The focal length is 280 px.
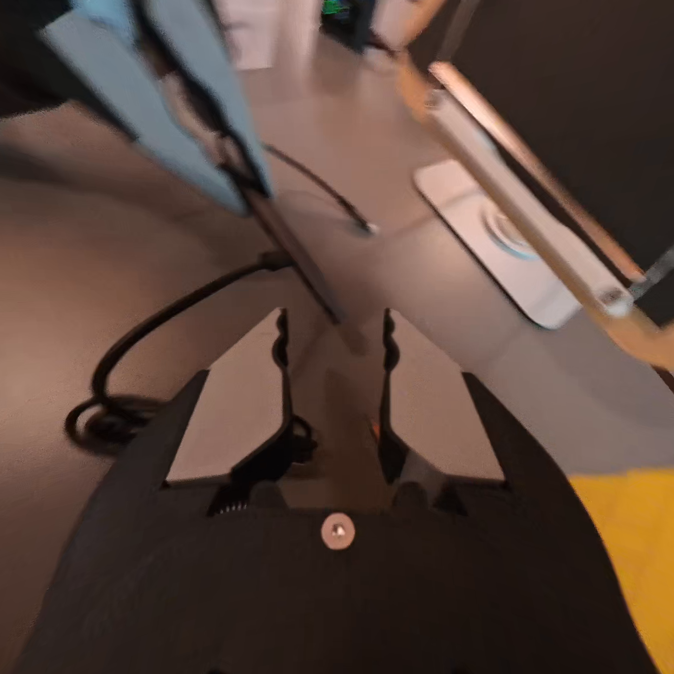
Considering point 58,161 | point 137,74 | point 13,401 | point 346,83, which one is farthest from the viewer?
point 346,83

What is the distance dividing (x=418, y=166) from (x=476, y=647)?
1.303 feet

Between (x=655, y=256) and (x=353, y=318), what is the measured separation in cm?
20.3

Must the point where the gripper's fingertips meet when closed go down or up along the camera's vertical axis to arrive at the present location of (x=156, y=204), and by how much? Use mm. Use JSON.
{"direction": "up", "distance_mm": 90}

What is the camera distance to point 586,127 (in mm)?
190

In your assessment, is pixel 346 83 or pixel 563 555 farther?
pixel 346 83

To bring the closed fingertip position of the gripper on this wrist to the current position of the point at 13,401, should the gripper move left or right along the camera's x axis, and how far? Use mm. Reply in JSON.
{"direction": "left", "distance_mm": 175}

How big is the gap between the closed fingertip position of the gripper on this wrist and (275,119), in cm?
27.1

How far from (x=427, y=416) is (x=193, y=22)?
20.3 cm

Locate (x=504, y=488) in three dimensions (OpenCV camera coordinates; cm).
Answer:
(3.6, 3.3, 6.1)

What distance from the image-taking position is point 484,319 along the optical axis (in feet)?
0.90

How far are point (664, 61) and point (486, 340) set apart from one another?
20.0 cm

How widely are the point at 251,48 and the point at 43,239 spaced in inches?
11.51

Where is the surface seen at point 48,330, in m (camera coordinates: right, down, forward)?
(-0.174, -0.004, 0.171)

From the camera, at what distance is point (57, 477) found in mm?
147

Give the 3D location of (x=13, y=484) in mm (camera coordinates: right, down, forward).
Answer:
(-161, 74, 141)

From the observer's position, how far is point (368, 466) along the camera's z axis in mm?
192

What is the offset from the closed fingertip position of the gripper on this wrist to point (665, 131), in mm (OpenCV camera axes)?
(200, -111, 19)

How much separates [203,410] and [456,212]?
33.8 centimetres

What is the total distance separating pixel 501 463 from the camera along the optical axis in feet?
0.21

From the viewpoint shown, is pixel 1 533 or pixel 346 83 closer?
pixel 1 533

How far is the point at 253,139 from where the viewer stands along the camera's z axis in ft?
0.54

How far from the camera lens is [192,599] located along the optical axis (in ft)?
0.14

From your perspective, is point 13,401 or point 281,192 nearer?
point 13,401

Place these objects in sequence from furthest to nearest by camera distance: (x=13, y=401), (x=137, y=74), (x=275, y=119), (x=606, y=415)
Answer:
(x=275, y=119), (x=606, y=415), (x=13, y=401), (x=137, y=74)

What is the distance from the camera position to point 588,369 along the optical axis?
286 millimetres

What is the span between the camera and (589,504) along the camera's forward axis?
180 millimetres
